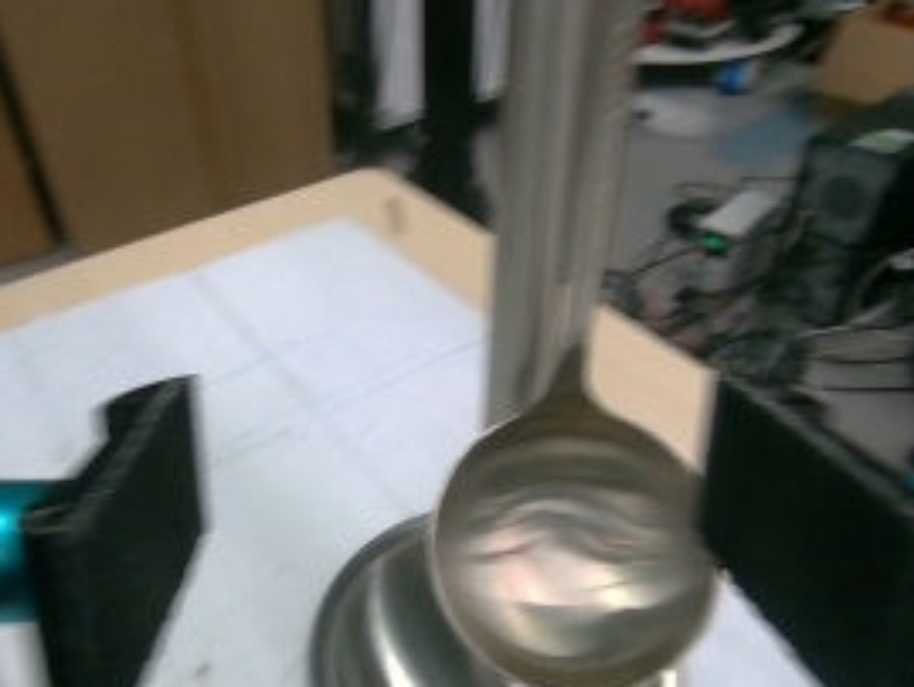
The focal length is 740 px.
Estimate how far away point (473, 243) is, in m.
0.580
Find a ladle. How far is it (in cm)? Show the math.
Location: (572, 559)
Edge pixels: (473, 447), (680, 654)
Span in pixels = √((680 − 473)² + (654 − 447)²) = 293 px
Actual span ≈ 6.9 cm
Depth = focal length × actual span / span in pixels = 740 × 6.9 / 293 = 17.4 cm
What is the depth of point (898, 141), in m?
1.345
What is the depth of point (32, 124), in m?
1.610
